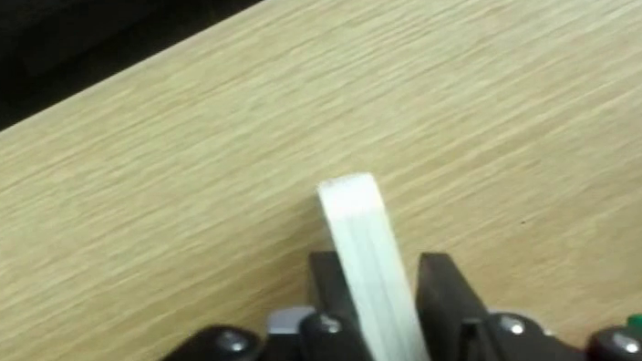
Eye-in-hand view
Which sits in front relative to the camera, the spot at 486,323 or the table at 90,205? The spot at 486,323 is closer.
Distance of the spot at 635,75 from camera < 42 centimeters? Yep.
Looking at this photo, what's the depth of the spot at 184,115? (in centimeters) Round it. The spot at 184,115 sits about 25 centimeters away.
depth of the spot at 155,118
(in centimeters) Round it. Roughly 25 centimeters from the viewpoint.
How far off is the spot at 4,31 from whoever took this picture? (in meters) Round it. Estimated at 1.03 meters.
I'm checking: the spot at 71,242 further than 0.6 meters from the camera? Nope.
